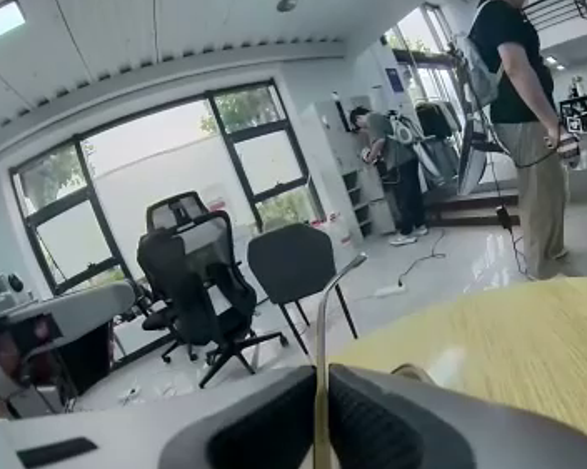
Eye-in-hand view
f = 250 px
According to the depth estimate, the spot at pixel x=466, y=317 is twenty-five centimetres from the camera.
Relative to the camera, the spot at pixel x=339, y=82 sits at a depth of three hundred twenty-eight centimetres.
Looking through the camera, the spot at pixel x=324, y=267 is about one hundred twenty-four centimetres away.
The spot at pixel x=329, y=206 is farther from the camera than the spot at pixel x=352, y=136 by forty-six centimetres.
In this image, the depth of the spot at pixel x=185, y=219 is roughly one hundred twenty-five centimetres.
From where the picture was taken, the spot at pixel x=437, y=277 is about one hundred sixty-one centimetres away.
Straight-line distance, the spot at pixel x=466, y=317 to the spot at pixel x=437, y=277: one hundred sixty centimetres.
